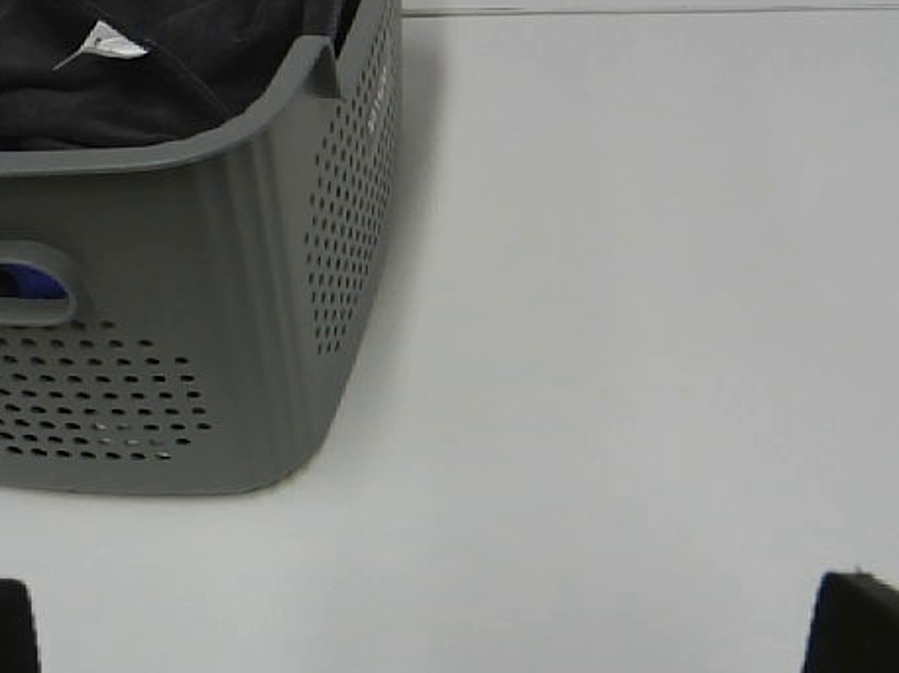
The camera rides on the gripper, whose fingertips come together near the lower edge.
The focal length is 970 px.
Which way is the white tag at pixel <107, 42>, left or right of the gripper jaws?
Left
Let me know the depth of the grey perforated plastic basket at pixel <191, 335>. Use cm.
33.8 cm
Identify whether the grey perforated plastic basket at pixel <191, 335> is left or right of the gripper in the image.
Left
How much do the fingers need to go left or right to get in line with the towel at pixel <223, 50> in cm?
Left: 8.5 cm
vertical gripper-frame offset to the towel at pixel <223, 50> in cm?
Up: 5.9 cm
